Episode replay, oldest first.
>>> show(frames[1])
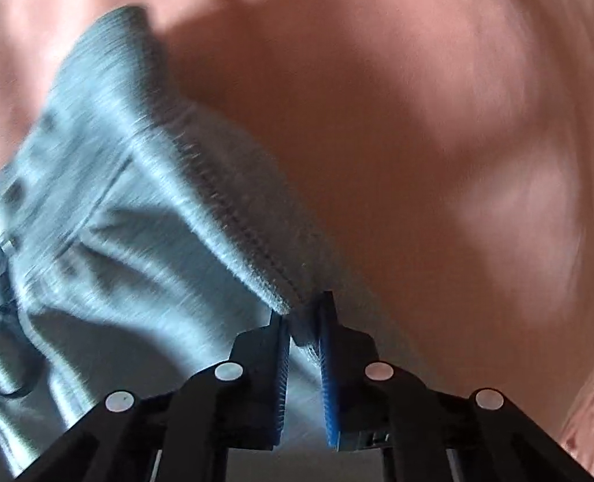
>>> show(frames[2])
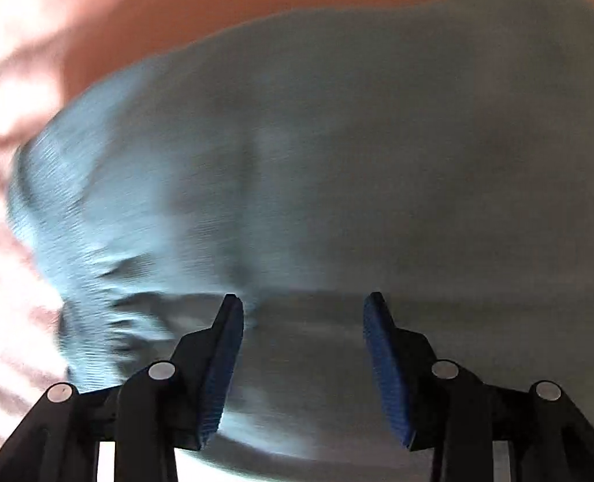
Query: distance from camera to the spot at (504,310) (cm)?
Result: 13.2
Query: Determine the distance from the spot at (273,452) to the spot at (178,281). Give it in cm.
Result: 10.5
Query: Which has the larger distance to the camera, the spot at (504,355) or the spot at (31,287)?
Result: spot at (31,287)
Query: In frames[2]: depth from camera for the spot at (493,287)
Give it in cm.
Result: 13.2
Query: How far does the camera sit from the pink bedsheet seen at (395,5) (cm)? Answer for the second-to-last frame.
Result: 14.0
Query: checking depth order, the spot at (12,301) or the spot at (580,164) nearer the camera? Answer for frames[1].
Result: spot at (12,301)
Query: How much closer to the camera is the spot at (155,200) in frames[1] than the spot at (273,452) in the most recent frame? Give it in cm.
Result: 4.5
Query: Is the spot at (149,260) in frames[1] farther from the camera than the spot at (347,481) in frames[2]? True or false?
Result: false
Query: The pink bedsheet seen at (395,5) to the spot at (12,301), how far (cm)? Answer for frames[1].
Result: 22.7
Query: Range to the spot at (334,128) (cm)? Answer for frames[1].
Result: 15.8
